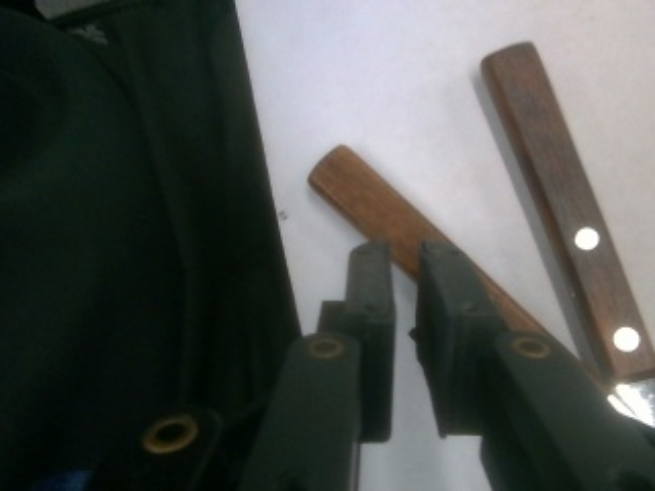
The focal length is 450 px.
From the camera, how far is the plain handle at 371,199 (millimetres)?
Approximately 124 millimetres.
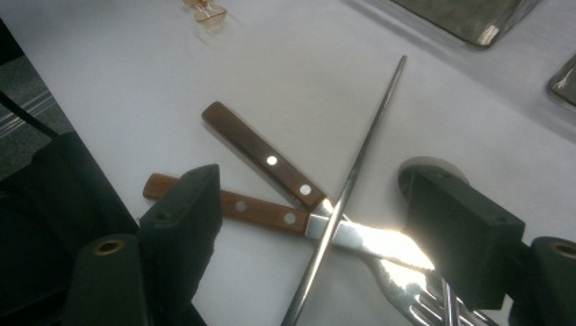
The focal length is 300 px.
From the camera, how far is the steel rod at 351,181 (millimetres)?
Approximately 173 millimetres.
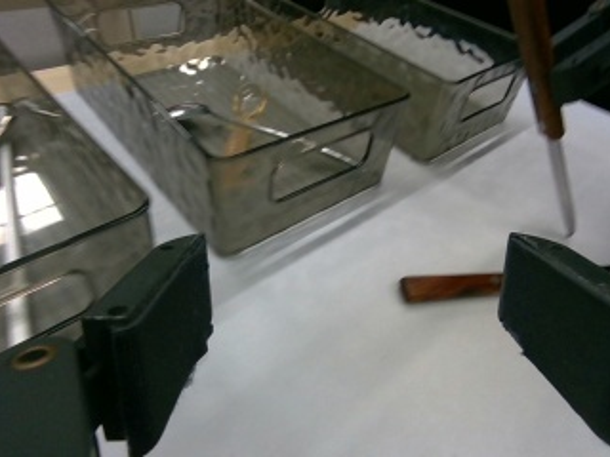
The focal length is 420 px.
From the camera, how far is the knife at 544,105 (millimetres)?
Approximately 220 millimetres.
